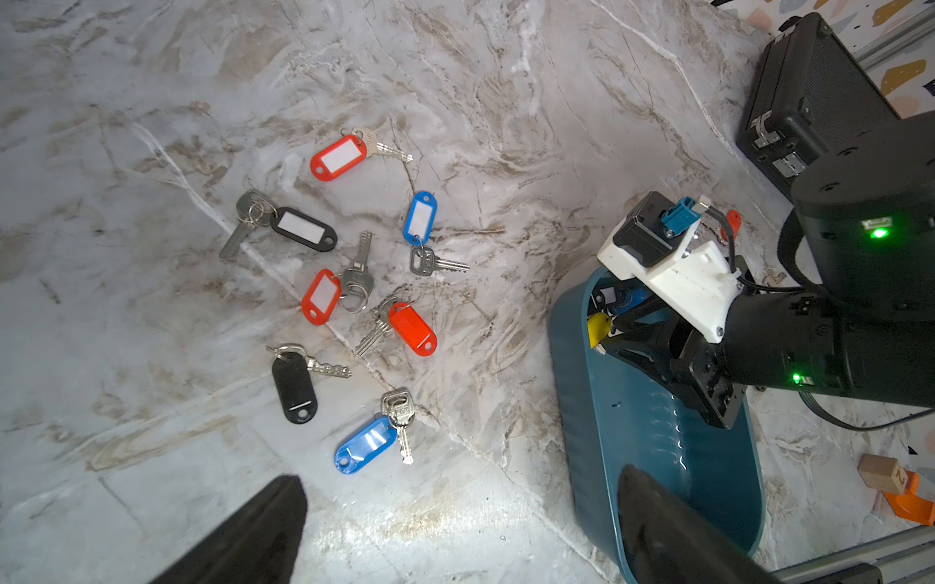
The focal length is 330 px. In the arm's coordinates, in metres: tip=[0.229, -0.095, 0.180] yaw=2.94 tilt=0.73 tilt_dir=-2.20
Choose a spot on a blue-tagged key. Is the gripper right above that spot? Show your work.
Blue-tagged key: pixel (375, 439)
Where the gripper would land: (385, 416)
Offset right in the picture ≈ -0.007 m
Offset up in the picture ≈ -0.015 m
Picture right, in the arm's axes = (cos(yaw), sin(yaw)) = (cos(2.94), sin(2.94)) = (-0.980, 0.200)
Picture up, in the arm's axes = (-sin(yaw), cos(yaw)) = (-0.200, -0.980)
Move = offset right × picture right + offset up × picture up = -0.007 × (-0.980, 0.200) + (-0.015) × (-0.200, -0.980) = (0.010, 0.013) m
New position = tip + move = (0.229, -0.095) + (0.010, 0.013) = (0.239, -0.082) m
Length of the move = √(0.010² + 0.013²) = 0.016 m
Lined up (within 0.02 m)? 0.016 < 0.02, so yes
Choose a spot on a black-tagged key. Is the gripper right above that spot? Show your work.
Black-tagged key: pixel (290, 366)
Where the gripper would land: (385, 416)
Offset right in the picture ≈ -0.068 m
Offset up in the picture ≈ 0.035 m
Picture right, in the arm's axes = (cos(yaw), sin(yaw)) = (cos(2.94), sin(2.94)) = (-0.980, 0.200)
Picture up, in the arm's axes = (-sin(yaw), cos(yaw)) = (-0.200, -0.980)
Move = offset right × picture right + offset up × picture up = -0.068 × (-0.980, 0.200) + 0.035 × (-0.200, -0.980) = (0.060, -0.048) m
New position = tip + move = (0.229, -0.095) + (0.060, -0.048) = (0.289, -0.143) m
Length of the move = √(0.060² + (-0.048)²) = 0.077 m
Lined up (within 0.02 m)? 0.077 ≥ 0.02, so no
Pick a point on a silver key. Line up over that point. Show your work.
Silver key: pixel (423, 260)
Where the gripper would land: (385, 416)
Offset right in the picture ≈ 0.027 m
Offset up in the picture ≈ 0.118 m
Picture right, in the arm's axes = (cos(yaw), sin(yaw)) = (cos(2.94), sin(2.94)) = (-0.980, 0.200)
Picture up, in the arm's axes = (-sin(yaw), cos(yaw)) = (-0.200, -0.980)
Move = offset right × picture right + offset up × picture up = 0.027 × (-0.980, 0.200) + 0.118 × (-0.200, -0.980) = (-0.050, -0.110) m
New position = tip + move = (0.229, -0.095) + (-0.050, -0.110) = (0.179, -0.205) m
Length of the move = √((-0.050)² + (-0.110)²) = 0.121 m
Already lined up (within 0.02 m)? 0.121 ≥ 0.02, so no
